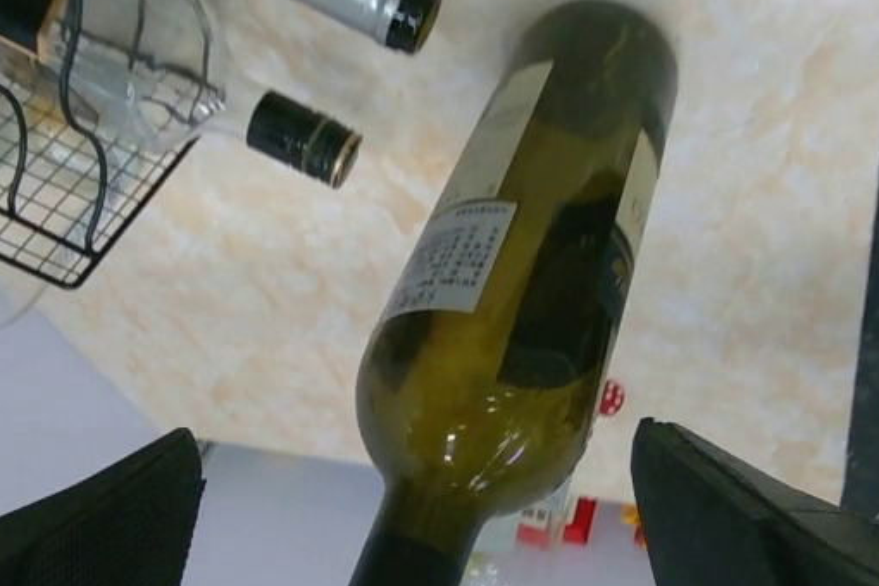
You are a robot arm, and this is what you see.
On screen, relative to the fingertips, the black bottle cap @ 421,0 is higher.
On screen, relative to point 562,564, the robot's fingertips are higher.
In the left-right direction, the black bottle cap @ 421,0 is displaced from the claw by 0.002 m left.
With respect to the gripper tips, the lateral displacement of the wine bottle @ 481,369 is 0.015 m right.
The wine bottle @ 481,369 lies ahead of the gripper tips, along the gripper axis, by 0.043 m.
